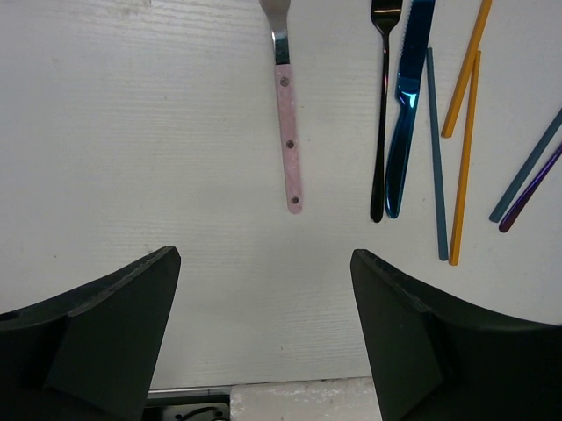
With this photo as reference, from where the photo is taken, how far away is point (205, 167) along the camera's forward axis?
10.63 inches

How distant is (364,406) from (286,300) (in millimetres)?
160

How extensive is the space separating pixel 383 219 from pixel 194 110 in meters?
0.18

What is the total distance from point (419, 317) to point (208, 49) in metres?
0.23

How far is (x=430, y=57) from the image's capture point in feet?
0.87

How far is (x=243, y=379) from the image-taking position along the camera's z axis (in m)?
0.34

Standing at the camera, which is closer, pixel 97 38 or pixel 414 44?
pixel 97 38

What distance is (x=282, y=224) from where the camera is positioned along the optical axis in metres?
0.29

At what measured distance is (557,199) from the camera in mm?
322

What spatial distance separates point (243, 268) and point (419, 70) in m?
0.22

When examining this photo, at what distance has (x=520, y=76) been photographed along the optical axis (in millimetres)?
281

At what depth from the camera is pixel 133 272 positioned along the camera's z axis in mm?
110

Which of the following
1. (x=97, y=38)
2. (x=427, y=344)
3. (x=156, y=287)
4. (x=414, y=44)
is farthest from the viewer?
(x=414, y=44)

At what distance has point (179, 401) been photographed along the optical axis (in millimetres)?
340

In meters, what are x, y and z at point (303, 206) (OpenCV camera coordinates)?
(0.022, -0.008, 0.290)

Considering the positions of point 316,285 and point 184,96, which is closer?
point 184,96

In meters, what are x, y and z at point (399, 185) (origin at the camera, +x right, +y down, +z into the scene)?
(0.105, -0.026, 0.294)

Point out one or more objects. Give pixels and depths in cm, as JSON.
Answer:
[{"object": "grey-blue chopstick", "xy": [435, 158], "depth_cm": 29.1}, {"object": "black fork", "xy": [382, 123], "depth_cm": 27.6}, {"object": "blue knife", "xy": [406, 96], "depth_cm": 27.2}]
